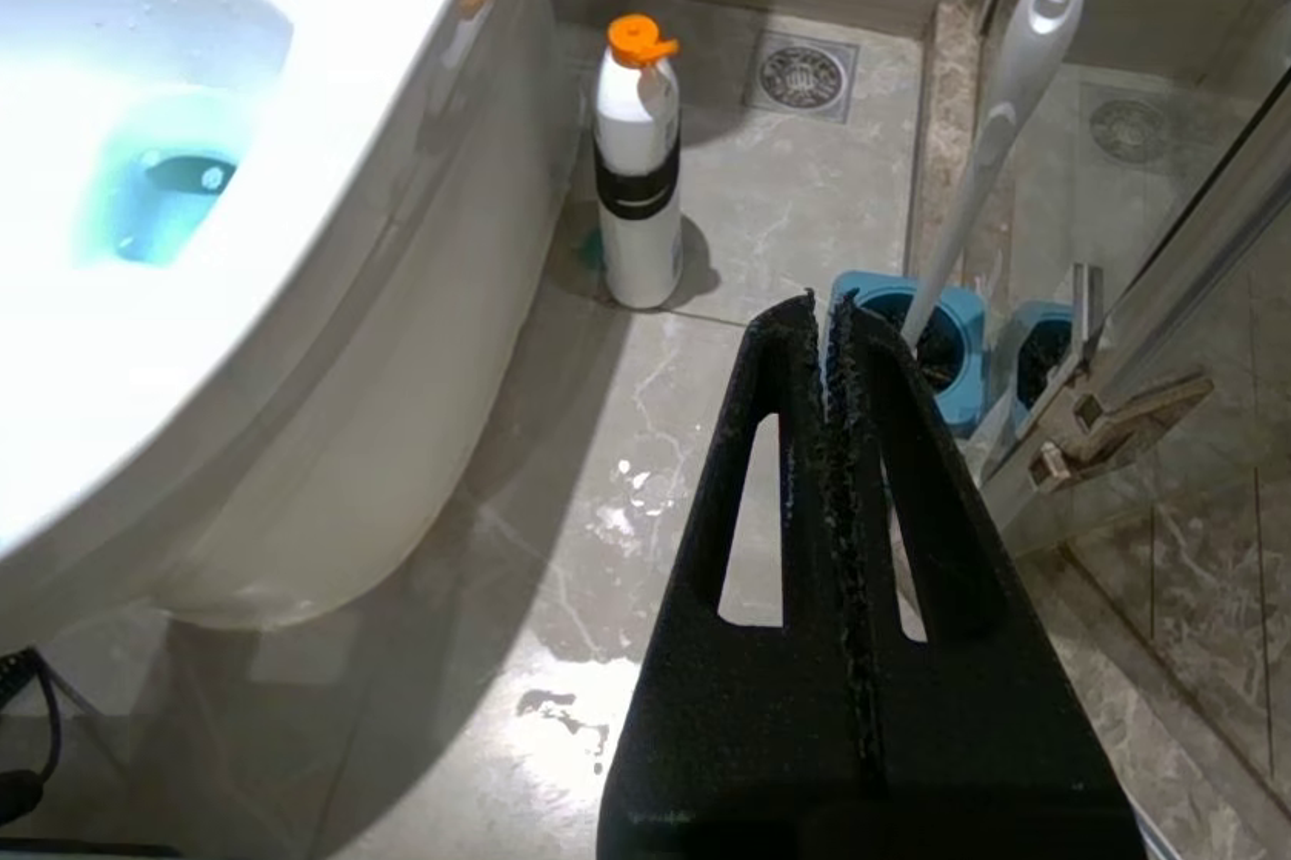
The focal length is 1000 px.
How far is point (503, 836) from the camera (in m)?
0.649
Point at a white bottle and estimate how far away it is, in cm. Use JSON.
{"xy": [637, 176], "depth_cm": 67.5}
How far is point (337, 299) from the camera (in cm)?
42.8
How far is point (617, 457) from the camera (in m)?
0.771
